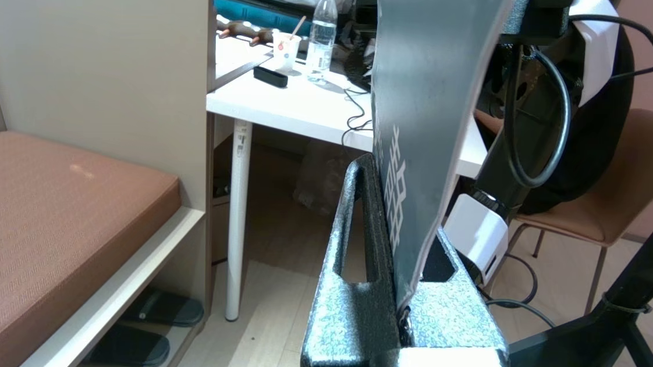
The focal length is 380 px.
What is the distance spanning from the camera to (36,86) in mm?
861

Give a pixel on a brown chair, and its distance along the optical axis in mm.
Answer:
(641, 160), 1143 mm

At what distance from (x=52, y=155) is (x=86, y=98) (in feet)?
0.49

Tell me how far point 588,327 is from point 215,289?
118.9cm

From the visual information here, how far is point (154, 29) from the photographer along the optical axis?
2.422 feet

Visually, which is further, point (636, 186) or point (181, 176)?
point (636, 186)

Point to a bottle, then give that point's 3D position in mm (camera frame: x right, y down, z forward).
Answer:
(322,28), at (-9, -388, 950)

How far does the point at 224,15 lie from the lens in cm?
121.0

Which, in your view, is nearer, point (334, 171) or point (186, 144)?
point (186, 144)

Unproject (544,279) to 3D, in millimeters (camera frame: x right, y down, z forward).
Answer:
(936, 413, 1584)

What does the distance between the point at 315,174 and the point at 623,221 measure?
1.12 meters

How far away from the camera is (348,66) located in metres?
1.05

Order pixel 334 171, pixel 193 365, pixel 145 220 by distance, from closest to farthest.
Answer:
pixel 145 220 < pixel 193 365 < pixel 334 171

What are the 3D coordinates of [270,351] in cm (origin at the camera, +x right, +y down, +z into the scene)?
(-16.1, 48.8, 111.5)

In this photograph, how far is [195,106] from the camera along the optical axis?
80.2 centimetres

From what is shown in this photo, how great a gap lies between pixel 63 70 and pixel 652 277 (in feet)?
3.31

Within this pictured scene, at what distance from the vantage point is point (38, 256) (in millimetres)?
615

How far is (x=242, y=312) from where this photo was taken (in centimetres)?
120.3

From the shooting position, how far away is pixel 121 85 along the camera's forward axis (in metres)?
0.81
